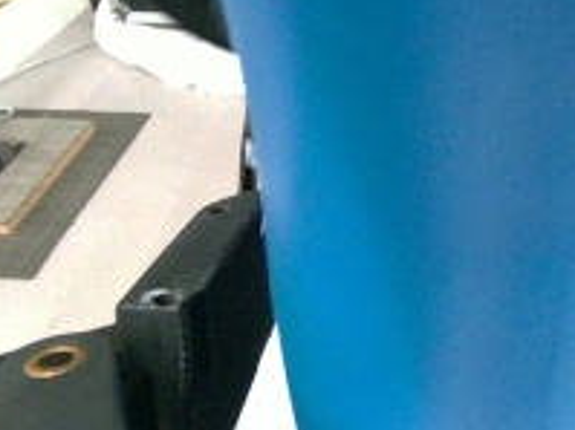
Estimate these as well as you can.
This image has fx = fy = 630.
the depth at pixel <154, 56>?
It's about 1.90 m away.
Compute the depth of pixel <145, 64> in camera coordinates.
1.92 m.
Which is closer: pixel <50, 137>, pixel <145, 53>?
The nearer one is pixel <50, 137>.
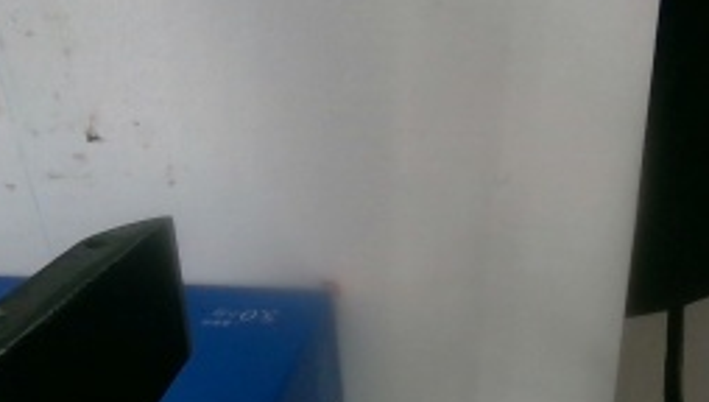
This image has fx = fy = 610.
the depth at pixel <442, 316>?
It's about 0.30 m away.
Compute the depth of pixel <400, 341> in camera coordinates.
0.31 m.
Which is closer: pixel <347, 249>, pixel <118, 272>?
The nearer one is pixel <118, 272>.
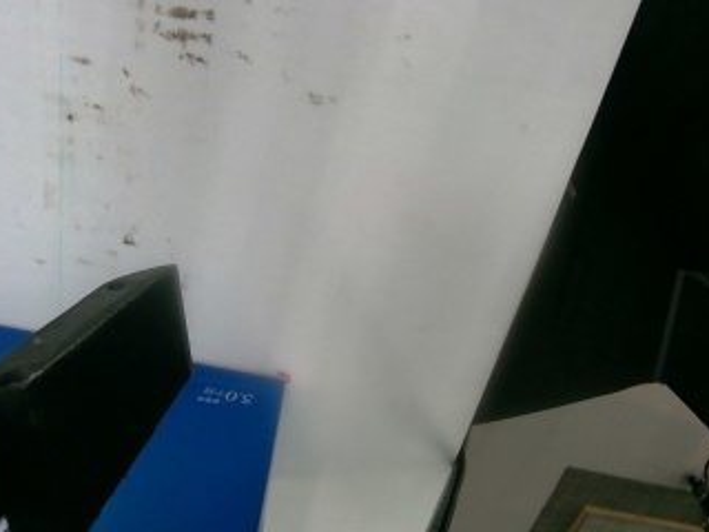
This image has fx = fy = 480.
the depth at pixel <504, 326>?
It's about 0.33 m away.
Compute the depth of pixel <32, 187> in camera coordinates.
0.29 m.
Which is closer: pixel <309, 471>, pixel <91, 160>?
The nearer one is pixel <91, 160>.
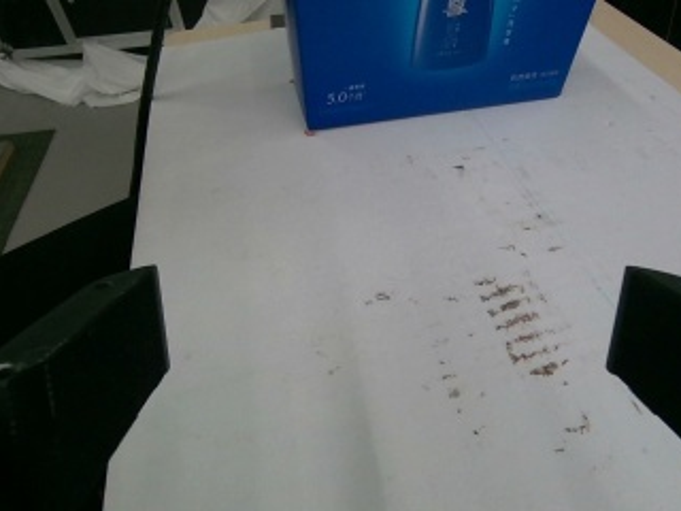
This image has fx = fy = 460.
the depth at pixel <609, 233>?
It's about 0.32 m away.
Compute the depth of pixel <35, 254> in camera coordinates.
0.45 m.
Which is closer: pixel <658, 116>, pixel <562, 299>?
The nearer one is pixel <562, 299>.
